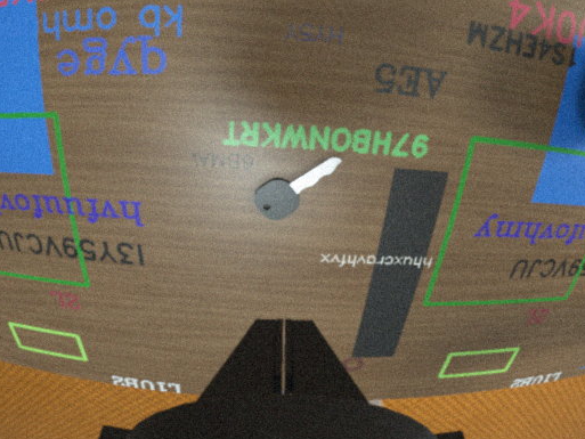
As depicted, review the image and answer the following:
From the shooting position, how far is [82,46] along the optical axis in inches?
7.25

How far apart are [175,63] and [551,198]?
0.24 meters

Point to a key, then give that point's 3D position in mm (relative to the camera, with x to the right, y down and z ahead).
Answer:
[287,192], at (-2, -15, 228)

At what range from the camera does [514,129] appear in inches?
8.40

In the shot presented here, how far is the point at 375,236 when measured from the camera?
0.25 metres

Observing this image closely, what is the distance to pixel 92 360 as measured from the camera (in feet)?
1.01

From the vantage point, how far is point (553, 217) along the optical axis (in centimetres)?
24.5

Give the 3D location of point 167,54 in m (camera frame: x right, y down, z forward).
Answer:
(-0.062, -0.082, 0.190)

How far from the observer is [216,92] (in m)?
0.20

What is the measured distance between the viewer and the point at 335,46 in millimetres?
190

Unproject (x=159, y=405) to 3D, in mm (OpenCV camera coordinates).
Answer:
(-619, 875, 1760)

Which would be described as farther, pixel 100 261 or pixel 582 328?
pixel 582 328

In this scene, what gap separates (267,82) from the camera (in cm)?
19.9

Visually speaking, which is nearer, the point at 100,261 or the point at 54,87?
the point at 54,87

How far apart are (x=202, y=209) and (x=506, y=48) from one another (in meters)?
0.19

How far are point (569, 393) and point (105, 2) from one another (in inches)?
105.57

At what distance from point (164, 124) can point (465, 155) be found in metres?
0.17
